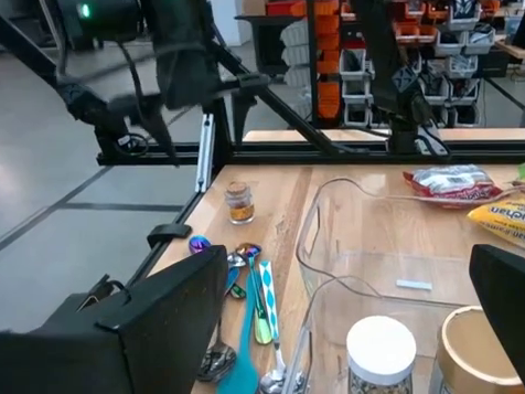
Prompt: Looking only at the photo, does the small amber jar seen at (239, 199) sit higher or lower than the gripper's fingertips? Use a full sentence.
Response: In the photo, the small amber jar seen at (239, 199) appears higher than the gripper's fingertips.

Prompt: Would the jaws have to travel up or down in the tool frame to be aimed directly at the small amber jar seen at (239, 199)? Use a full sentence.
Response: For pointing at the small amber jar seen at (239, 199), the required vertical shift in the gripper frame is down.

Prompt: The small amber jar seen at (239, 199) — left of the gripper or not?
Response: yes

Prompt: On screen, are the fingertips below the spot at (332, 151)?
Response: Yes.

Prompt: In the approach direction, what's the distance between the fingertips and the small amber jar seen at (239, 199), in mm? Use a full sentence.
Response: In the pointing direction, the distance still to close between the jaws and the small amber jar seen at (239, 199) is 403 mm.

